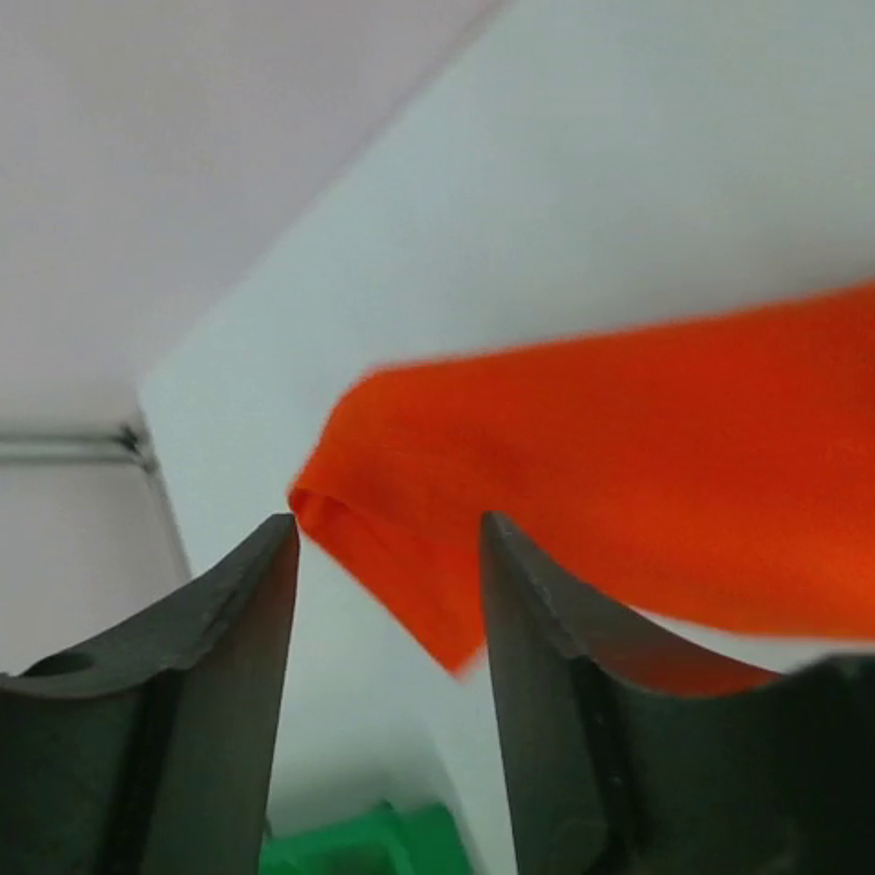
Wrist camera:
**Is the orange cloth at (759, 469) leftwards compared to the claw? Yes or no?**
No

**How far does the TCP still need to travel forward to reach the level of the orange cloth at (759, 469) in cm? Reply in plain English.**
Around 9.0 cm to go.

